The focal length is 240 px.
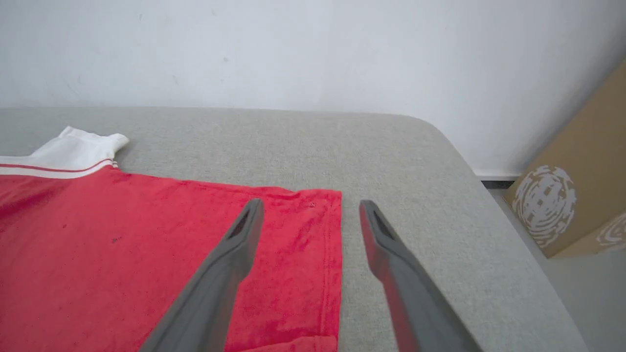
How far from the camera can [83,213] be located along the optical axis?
253mm

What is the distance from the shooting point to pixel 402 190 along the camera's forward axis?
31.7 cm

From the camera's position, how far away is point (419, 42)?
1.714ft

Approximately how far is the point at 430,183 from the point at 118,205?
0.385 meters

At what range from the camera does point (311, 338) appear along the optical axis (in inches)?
7.44

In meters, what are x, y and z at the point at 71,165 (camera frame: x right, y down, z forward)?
(-0.317, -0.039, 0.305)

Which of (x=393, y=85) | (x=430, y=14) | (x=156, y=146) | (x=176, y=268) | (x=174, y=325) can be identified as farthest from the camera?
(x=393, y=85)

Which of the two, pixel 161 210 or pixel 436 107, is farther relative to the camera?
pixel 436 107

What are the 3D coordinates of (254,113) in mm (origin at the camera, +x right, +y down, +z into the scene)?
(-108, -149, 439)

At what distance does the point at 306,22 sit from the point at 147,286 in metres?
0.532

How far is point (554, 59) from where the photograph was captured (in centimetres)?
55.4

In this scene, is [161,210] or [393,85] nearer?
[161,210]

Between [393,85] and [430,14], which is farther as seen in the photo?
[393,85]

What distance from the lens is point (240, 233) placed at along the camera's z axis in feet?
0.288

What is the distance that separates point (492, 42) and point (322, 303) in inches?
26.44

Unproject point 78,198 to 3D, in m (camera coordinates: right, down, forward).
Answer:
(-0.268, 0.005, 0.266)

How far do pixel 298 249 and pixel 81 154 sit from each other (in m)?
0.332

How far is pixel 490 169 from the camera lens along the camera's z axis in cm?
79.1

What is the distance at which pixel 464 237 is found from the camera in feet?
0.910

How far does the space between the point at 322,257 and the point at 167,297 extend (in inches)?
5.53

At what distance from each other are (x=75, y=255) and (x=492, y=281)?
16.38 inches

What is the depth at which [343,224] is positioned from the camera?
0.883ft

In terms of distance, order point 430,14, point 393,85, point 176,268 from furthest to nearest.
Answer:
point 393,85 > point 430,14 > point 176,268
